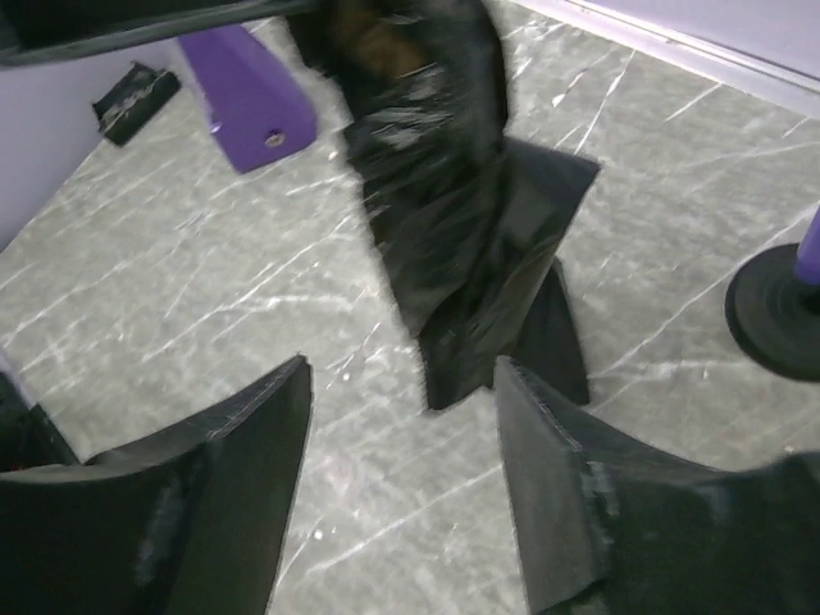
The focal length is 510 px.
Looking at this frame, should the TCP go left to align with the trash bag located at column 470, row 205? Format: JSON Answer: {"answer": false}
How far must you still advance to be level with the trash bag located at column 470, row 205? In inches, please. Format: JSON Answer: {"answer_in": 1.2}
